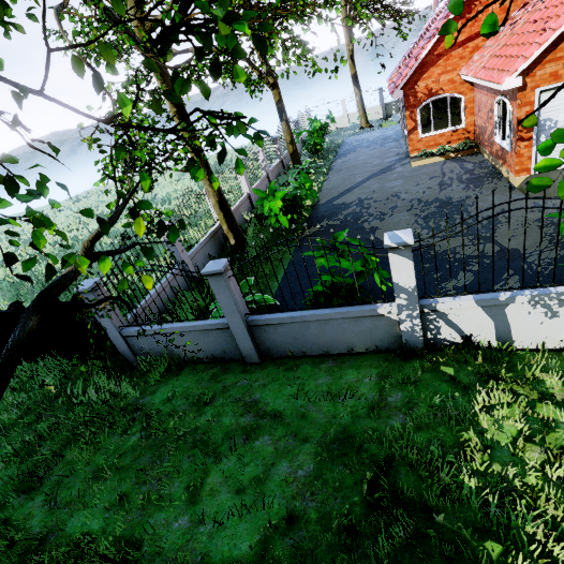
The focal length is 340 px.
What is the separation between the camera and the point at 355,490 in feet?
14.9

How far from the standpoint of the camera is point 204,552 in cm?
447

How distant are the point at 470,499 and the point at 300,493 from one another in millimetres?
2052

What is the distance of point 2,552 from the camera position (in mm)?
5321

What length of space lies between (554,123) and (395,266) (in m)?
9.23

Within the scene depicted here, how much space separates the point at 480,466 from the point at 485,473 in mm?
84

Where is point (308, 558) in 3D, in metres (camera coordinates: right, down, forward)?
(0.31, 3.23, 4.09)

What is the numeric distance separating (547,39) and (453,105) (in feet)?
22.3

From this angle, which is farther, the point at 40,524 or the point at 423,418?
the point at 40,524

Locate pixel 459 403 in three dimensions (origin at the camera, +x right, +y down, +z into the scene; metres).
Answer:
(2.66, 1.81, 5.14)

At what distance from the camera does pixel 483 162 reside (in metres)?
14.1

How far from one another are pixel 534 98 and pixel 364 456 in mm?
11259

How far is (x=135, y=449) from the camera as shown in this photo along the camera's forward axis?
20.5 feet

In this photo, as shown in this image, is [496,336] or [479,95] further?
[479,95]

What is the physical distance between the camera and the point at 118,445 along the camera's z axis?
254 inches

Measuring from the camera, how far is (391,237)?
5.24 m

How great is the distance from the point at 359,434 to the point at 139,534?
3416mm

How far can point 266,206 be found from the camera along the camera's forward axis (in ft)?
39.8

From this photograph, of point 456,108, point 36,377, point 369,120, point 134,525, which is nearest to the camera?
point 134,525

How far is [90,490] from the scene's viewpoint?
5719 mm

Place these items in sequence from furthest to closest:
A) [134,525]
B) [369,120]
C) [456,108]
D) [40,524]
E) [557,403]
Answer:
[369,120] > [456,108] > [40,524] > [134,525] > [557,403]

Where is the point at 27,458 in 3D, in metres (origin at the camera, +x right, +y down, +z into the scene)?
(-4.79, 3.31, 6.60)
